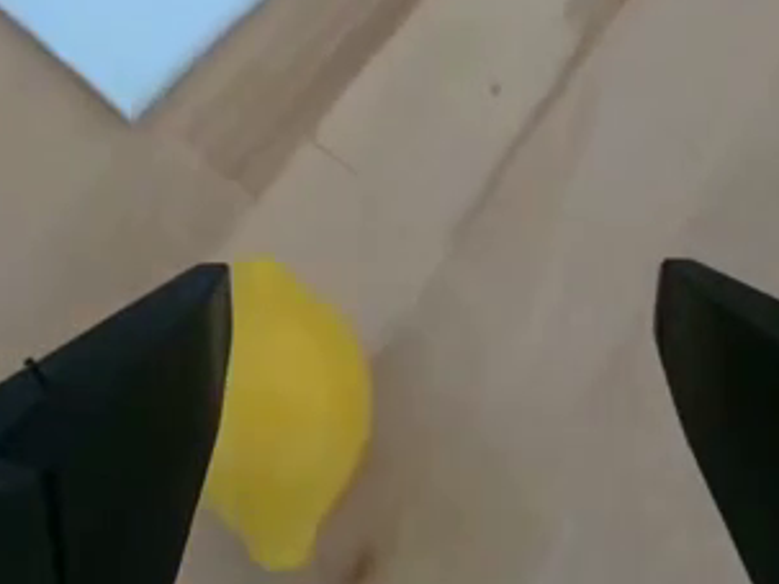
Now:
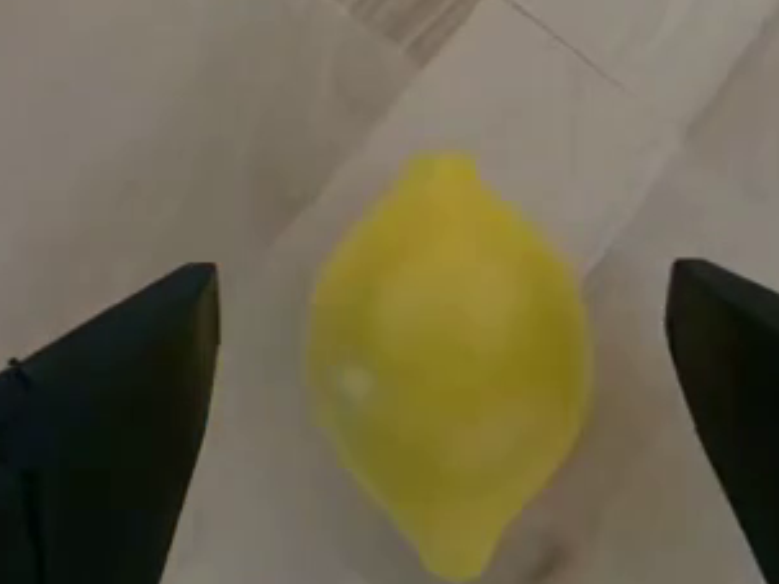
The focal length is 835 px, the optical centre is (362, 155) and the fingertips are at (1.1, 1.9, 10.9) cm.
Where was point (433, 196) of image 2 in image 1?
[252, 290]
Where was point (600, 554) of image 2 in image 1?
[402, 562]
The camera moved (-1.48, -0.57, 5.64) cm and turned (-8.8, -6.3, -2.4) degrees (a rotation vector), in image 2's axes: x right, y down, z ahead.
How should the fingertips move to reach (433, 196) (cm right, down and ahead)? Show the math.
Match in image 1: (252, 290)
Lens distortion: small
Without the rotation = (252, 290) rotated by (8.8, 6.3, 2.4) degrees = (343, 157)
Shift in x = 343 - 433 = -90 px
Pixels from centre = 343 - 362 = -19 px
Depth = (focal length × move right - pixels from centre × move ahead) / shift = (835 × (-1.48) - (-19) × 5.64) / (-90) = (-1235.8 - (-107.16)) / (-90) = -1128.64 / (-90) = 12.5 cm
Right of the camera = (x - centre x) × depth / focal length = (433 - 362) × 12.5 / 835 = 1.1 cm
Down from the camera = (y - centre y) × depth / focal length = (196 - 155) × 12.5 / 835 = 0.6 cm
From the fingertips = (right, down, depth) - fingertips = (1.1, 0.6, 12.5) - (1.1, 1.9, 10.9) = (0.0, -1.3, 1.6) cm
Between the fingers? no
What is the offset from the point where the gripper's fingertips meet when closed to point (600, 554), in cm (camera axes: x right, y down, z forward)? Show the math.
Match in image 1: (402, 562)
Lens distortion: small
Without the rotation = (402, 562) rotated by (8.8, 6.3, 2.4) degrees = (476, 419)
Shift in y = 419 - 554 = -135 px
Pixels from centre = 419 - 155 = 264 px
Depth = (focal length × move down - pixels from centre × move ahead) / shift = (835 × (-0.57) - 264 × 5.64) / (-135) = (-475.95 - 1488.96) / (-135) = -1964.91 / (-135) = 14.6 cm
Right of the camera = (x - centre x) × depth / focal length = (600 - 362) × 14.6 / 835 = 4.2 cm
Down from the camera = (y - centre y) × depth / focal length = (554 - 155) × 14.6 / 835 = 7.0 cm
From the fingertips = (right, down, depth) - fingertips = (4.2, 7.0, 14.6) - (1.1, 1.9, 10.9) = (3.1, 5.1, 3.7) cm
Between the fingers? no
